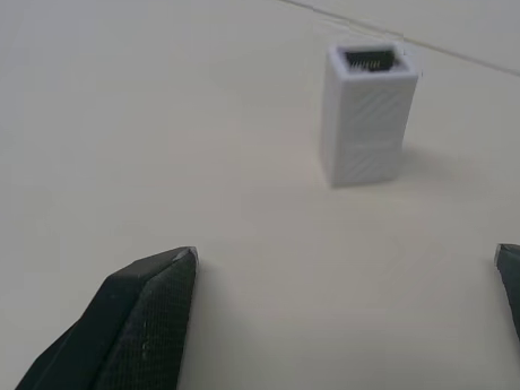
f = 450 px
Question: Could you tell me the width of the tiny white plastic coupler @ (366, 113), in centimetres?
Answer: 2.1cm

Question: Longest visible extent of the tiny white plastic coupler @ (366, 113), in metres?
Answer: I'd say 0.035m.

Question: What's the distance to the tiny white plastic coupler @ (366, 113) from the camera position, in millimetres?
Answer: Maybe 101mm.

